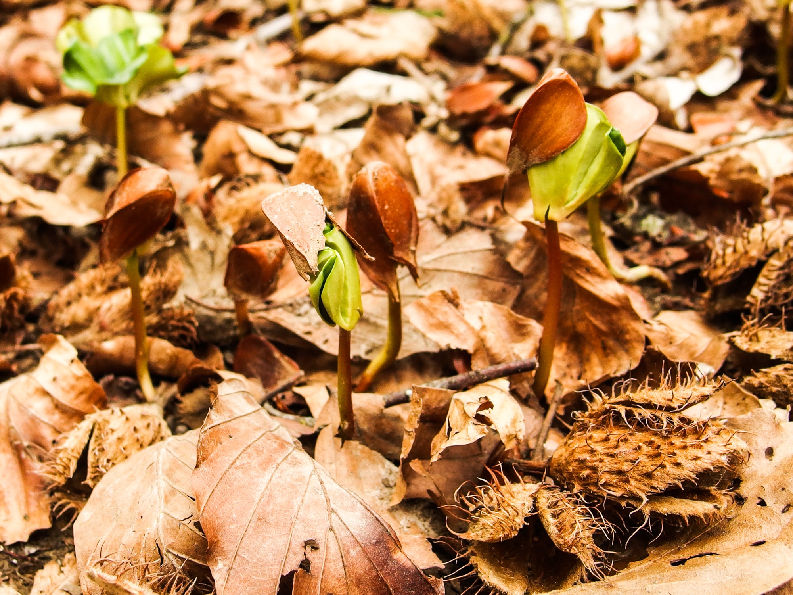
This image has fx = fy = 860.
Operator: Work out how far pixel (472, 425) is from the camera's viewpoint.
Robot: around 9.5 cm
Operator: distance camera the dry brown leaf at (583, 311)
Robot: around 11.5 cm
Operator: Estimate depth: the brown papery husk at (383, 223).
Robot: around 9.8 cm
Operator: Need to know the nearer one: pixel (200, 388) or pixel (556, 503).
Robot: pixel (556, 503)
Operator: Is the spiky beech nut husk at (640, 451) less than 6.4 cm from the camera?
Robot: no
